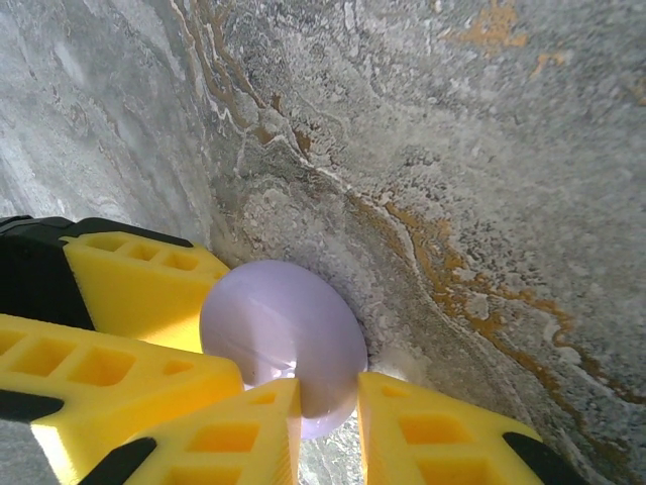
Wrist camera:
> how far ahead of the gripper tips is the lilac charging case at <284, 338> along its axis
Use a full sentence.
Counting only the direction the gripper points, the lilac charging case at <284, 338> is ahead of the jaw tips by 0.5 centimeters.
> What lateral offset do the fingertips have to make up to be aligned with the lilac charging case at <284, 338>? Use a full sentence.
The left/right gap between the gripper fingers and the lilac charging case at <284, 338> measures 1.1 centimeters to the left.
